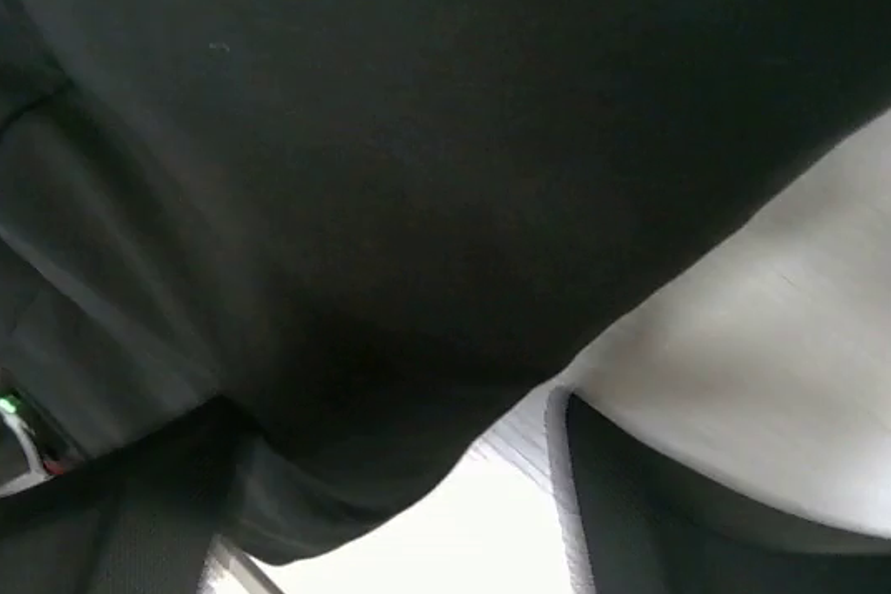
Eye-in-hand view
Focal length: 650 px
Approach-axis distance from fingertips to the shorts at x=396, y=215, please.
0.016 meters more.
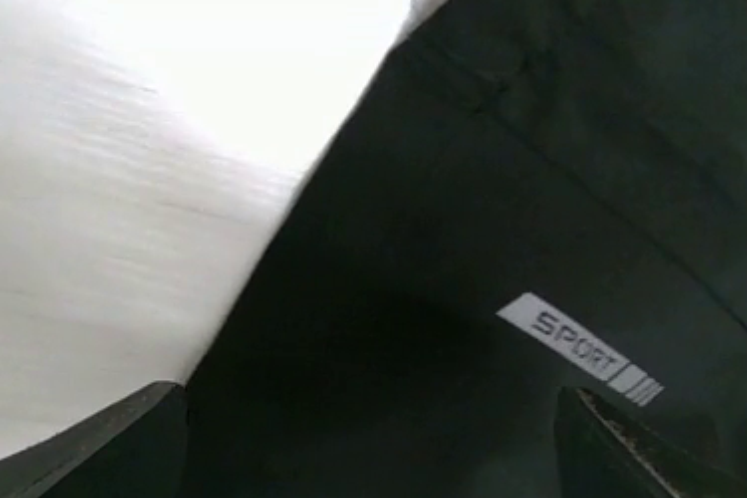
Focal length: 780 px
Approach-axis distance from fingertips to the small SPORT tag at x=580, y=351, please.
0.040 meters more.
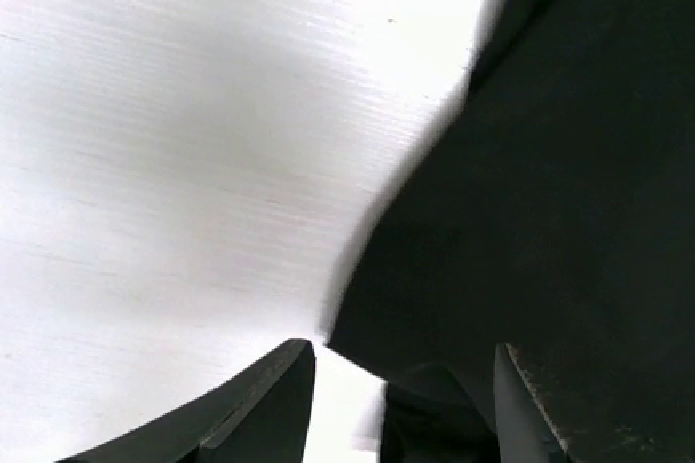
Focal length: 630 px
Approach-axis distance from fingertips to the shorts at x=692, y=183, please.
0.103 meters more.
